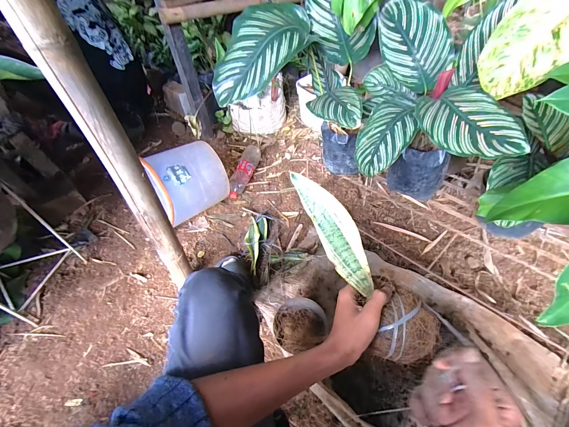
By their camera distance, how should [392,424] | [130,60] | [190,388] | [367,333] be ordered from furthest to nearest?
[130,60], [392,424], [367,333], [190,388]

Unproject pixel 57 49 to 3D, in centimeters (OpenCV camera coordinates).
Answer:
(-30.8, -22.3, 36.3)

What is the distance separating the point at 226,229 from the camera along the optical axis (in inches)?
44.38

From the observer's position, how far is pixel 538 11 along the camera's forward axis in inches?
16.63

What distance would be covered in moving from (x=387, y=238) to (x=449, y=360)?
2.707 ft

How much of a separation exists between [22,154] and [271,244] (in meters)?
1.211

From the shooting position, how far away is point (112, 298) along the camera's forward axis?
93.6 cm

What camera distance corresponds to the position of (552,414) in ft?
2.191

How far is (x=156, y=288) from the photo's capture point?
0.960 meters

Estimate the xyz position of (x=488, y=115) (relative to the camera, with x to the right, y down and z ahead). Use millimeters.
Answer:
(365, -176, 479)

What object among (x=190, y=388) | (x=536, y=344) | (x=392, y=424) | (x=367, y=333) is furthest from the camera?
(x=536, y=344)

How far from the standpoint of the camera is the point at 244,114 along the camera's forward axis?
145.4 cm

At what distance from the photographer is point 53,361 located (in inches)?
31.96

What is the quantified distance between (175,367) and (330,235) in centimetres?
28.5

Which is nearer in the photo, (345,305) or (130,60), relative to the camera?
(345,305)

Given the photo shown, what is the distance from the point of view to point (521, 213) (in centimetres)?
44.3

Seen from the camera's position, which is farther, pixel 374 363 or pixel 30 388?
pixel 30 388

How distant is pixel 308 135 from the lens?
4.931 feet

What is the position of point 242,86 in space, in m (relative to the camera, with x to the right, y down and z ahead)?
(-0.094, -0.287, 0.601)

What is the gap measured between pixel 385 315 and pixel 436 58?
1.817ft

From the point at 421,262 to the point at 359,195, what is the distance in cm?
37.4

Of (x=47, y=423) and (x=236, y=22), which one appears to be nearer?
(x=236, y=22)

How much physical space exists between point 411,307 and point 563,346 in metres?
0.774
